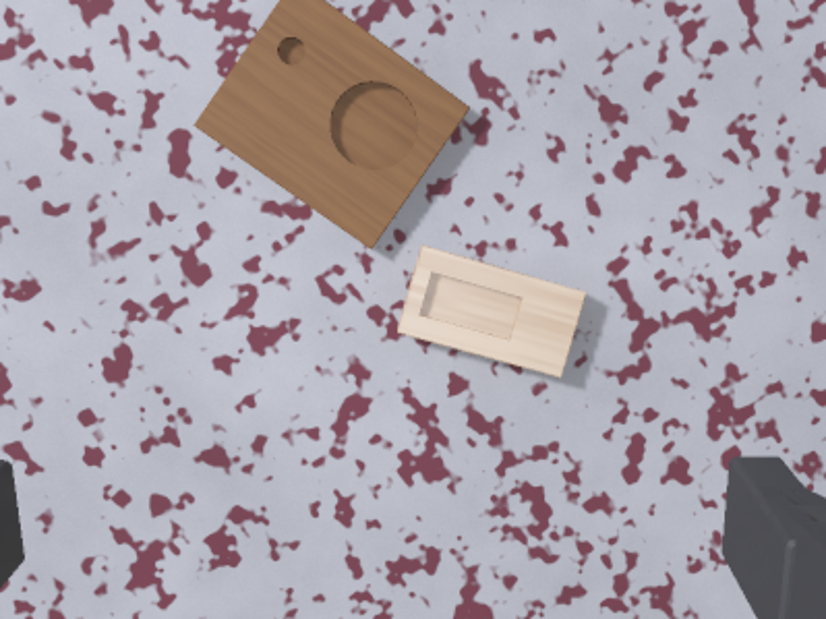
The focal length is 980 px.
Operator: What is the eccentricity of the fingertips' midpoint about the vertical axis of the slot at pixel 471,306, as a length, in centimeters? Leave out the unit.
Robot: 3.6
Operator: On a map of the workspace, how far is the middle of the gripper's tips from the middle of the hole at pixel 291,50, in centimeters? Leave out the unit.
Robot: 10.2
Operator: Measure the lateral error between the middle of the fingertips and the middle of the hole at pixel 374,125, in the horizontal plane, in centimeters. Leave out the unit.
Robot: 7.3
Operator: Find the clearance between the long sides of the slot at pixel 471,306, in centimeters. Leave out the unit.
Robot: 1.6
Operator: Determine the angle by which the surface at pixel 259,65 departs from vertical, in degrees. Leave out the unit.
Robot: 90
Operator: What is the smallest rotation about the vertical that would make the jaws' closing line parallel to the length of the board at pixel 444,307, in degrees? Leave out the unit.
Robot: 16
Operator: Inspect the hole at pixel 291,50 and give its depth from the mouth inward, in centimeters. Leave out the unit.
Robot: 0.4
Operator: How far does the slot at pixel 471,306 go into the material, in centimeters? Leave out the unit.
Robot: 0.4
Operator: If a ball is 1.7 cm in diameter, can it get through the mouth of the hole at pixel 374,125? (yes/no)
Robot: yes
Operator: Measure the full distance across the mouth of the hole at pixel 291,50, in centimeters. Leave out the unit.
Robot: 1.0
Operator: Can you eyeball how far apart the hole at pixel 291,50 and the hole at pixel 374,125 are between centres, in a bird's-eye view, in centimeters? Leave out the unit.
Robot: 3.8
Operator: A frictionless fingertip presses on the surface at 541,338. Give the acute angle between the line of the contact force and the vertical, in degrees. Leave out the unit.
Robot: 0
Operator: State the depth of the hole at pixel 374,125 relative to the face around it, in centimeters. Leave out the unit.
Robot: 0.4
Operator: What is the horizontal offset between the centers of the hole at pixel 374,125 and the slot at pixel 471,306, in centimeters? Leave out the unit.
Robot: 7.3
